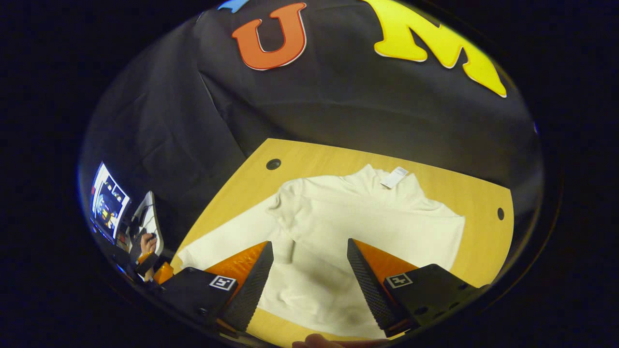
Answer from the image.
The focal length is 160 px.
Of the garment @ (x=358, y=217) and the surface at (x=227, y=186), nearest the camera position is the garment @ (x=358, y=217).
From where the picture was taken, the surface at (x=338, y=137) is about 49.0 centimeters away.
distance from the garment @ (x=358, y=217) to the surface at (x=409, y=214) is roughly 12.2 centimeters
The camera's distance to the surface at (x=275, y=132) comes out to 60.3 centimeters.
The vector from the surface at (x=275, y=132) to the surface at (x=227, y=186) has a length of 31.1 centimeters.
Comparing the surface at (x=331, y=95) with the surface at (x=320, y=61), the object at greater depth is the surface at (x=331, y=95).
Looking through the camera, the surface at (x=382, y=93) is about 29.8 centimeters away.
